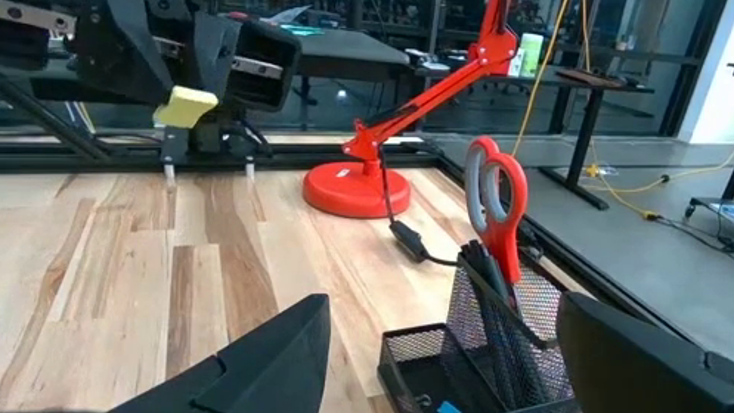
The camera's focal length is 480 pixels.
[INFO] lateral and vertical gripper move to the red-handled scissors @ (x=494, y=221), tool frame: 5.3 cm to the right, 6.1 cm down.
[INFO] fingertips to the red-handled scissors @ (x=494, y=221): 24.7 cm.
